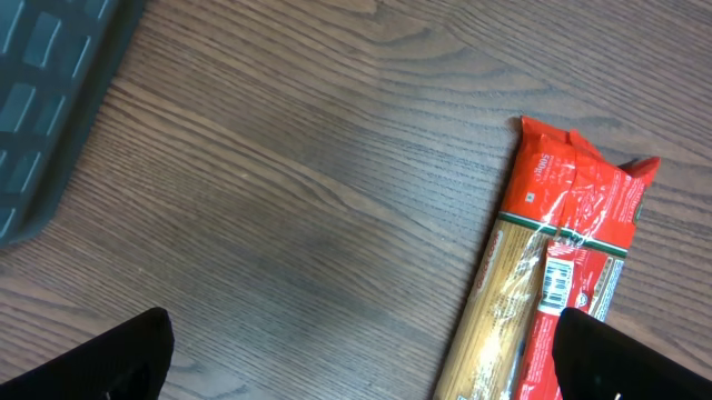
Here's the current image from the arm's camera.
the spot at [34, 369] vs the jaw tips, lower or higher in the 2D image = lower
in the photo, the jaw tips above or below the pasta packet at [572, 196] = below
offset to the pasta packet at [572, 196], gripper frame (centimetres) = right 12.9 / down 2.0 / forward 12.5
